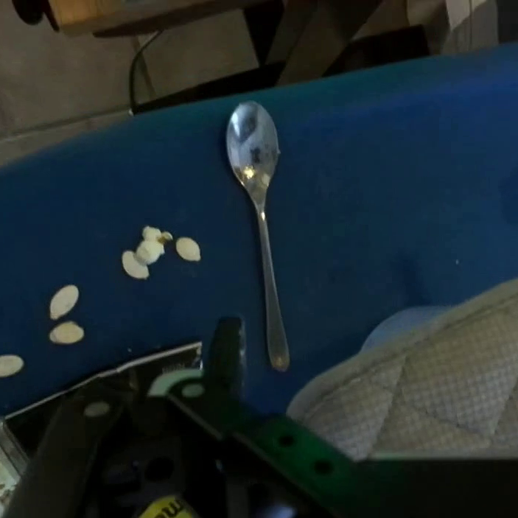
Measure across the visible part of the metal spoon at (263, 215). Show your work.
Real size ~ 17.5 cm
Edges: (245, 102), (289, 366)
Size in the image = sqrt((289 - 245)**2 + (366 - 102)**2) = 268 px
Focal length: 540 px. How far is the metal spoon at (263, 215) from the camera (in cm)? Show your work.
Distance = focal length * real size / size in the image = 540 * 17.5 / 268 = 35.3 cm
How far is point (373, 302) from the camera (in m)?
0.377
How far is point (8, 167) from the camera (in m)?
0.343
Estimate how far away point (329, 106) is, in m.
0.358
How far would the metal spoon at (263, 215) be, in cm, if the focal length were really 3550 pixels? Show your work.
Distance = focal length * real size / size in the image = 3550 * 17.5 / 268 = 231.8 cm
